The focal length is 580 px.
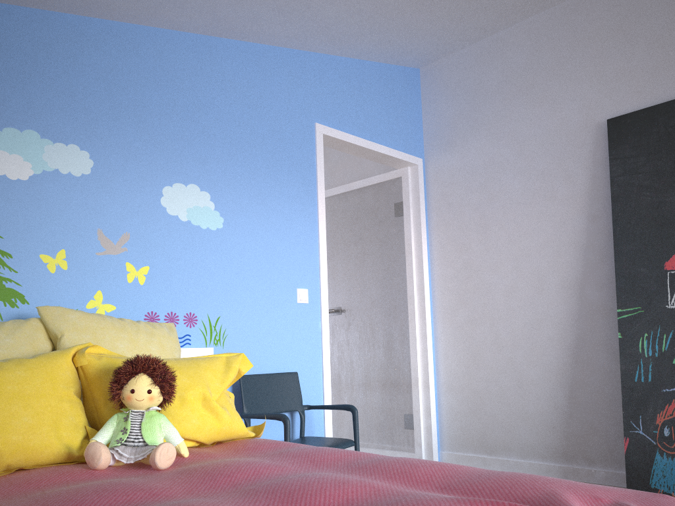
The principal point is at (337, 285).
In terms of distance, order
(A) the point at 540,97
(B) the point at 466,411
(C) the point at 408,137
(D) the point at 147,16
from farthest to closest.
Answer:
(C) the point at 408,137
(B) the point at 466,411
(A) the point at 540,97
(D) the point at 147,16

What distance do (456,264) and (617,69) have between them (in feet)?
4.88

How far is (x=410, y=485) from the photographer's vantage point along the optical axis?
1.33 meters

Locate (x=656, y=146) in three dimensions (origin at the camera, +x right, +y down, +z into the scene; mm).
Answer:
(1669, -726, 3056)

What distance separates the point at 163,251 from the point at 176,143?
54cm

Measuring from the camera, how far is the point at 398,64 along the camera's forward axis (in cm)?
411

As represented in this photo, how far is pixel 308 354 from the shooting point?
3239 millimetres

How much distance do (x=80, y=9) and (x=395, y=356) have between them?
280 cm

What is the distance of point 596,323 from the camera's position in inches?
129

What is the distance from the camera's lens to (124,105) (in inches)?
104

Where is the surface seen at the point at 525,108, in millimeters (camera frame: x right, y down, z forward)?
(1183, -1111, 3669)

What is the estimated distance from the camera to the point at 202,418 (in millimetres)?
1903

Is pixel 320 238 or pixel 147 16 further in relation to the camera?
pixel 320 238

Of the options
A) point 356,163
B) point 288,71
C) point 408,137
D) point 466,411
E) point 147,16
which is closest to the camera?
point 147,16

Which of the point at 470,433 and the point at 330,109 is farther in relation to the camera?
the point at 470,433

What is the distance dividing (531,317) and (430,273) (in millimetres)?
818

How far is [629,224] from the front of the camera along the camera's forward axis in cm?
309

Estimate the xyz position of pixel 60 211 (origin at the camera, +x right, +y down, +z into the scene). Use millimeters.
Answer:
(-1133, -300, 2386)

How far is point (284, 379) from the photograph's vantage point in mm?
3036

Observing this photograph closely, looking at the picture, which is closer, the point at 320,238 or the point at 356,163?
the point at 320,238

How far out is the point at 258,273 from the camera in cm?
306

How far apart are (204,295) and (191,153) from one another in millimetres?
700

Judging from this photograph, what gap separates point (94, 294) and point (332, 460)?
1.37m
